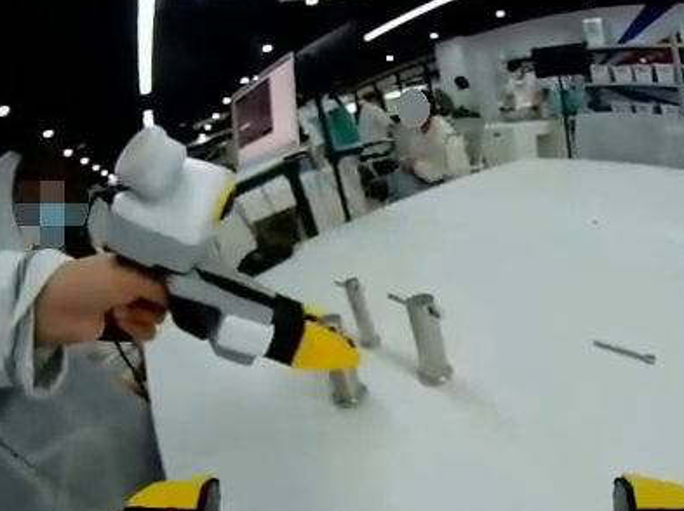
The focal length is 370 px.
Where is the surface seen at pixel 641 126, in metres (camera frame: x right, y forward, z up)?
(0.824, 0.765, 0.430)

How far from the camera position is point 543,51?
2971mm

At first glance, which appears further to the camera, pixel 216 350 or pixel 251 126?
pixel 251 126

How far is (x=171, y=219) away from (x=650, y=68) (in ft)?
17.300

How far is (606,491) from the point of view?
0.120 m

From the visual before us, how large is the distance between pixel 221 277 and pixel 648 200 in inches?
26.24

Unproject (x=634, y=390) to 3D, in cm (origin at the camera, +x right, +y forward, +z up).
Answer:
(18.5, 16.9, -8.0)

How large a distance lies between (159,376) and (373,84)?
5.752 meters

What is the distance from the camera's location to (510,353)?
250 mm

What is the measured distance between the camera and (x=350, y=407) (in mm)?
251

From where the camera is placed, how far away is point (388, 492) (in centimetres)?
17.1

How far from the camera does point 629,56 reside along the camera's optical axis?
10.413 feet

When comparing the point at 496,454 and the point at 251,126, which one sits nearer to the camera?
the point at 496,454

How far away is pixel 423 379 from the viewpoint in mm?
256

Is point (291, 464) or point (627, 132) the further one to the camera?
point (627, 132)

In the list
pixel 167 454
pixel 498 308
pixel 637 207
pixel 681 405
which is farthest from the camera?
pixel 637 207

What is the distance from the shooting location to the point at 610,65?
3.443m

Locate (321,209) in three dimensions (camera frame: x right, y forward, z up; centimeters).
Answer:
(-12.9, 223.0, 28.0)

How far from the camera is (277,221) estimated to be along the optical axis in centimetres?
241.5

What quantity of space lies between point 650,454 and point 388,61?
6.540 metres

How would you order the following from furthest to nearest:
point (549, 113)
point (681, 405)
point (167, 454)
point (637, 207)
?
1. point (549, 113)
2. point (637, 207)
3. point (167, 454)
4. point (681, 405)

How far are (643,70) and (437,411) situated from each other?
523.2cm

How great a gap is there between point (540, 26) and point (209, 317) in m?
5.852
